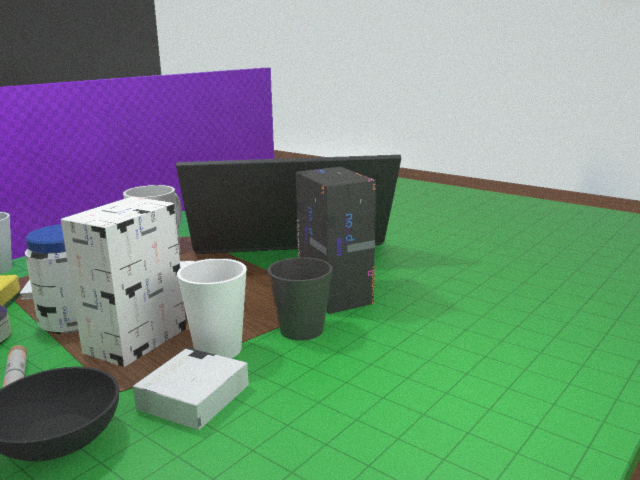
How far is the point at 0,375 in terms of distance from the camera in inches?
25.88

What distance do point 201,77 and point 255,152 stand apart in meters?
0.28

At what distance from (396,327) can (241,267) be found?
21.0 cm

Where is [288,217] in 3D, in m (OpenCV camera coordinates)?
(-0.050, -0.036, 0.958)

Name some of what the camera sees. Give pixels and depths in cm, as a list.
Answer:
- box (191, 387): 57.9 cm

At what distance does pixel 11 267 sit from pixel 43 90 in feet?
1.45

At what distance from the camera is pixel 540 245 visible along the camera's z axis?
1.03 m

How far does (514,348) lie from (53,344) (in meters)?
0.54

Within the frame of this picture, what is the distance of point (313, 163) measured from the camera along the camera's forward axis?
0.87 meters

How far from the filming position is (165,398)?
0.57m

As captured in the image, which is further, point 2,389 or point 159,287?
point 159,287

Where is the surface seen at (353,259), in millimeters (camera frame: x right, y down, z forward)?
(43, 25, 776)

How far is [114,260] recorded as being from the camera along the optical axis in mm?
631

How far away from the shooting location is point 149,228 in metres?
0.67

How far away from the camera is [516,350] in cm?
69.1

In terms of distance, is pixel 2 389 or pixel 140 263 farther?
pixel 140 263

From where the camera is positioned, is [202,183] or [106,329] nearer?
[106,329]

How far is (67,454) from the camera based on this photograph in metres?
0.51
